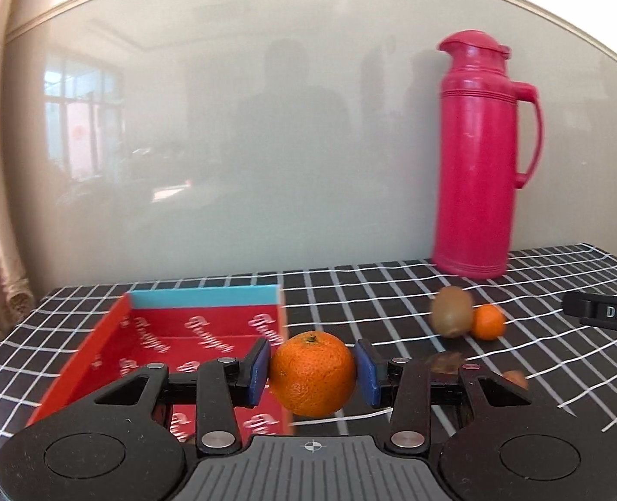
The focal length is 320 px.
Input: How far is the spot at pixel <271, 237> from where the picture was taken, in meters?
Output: The camera is 0.518 m from the spot at pixel <271, 237>.
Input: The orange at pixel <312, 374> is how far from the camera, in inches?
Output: 4.6 in, roughly.
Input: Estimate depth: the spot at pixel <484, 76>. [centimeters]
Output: 36.1 cm or so.
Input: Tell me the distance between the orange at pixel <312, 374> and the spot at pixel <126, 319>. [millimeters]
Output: I'd say 253 mm.
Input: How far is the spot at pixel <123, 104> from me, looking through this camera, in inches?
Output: It's roughly 16.7 in from the lens.
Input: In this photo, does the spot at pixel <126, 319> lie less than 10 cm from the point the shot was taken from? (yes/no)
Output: no
